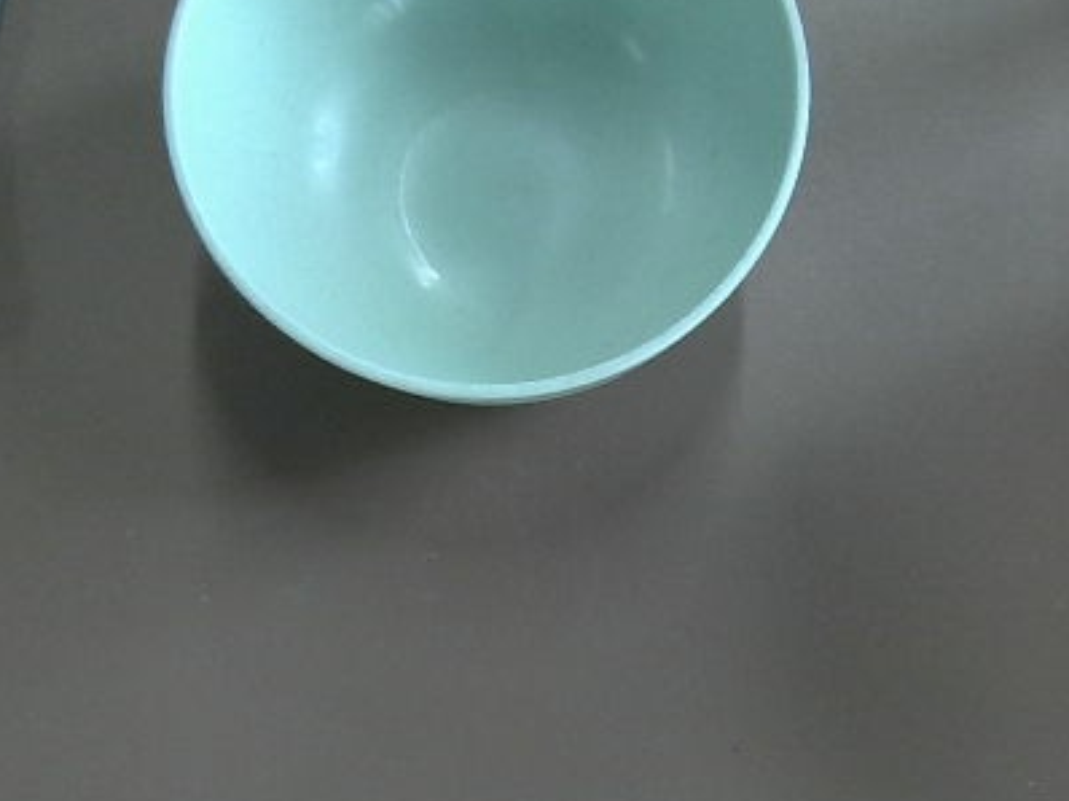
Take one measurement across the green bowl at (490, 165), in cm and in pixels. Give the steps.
Actual size: about 12.8 cm
Edges: (173, 172), (799, 172)
Size in the image = 799 - 173 = 626 px
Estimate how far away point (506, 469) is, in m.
0.307
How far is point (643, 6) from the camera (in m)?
0.290
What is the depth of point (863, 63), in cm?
32.2
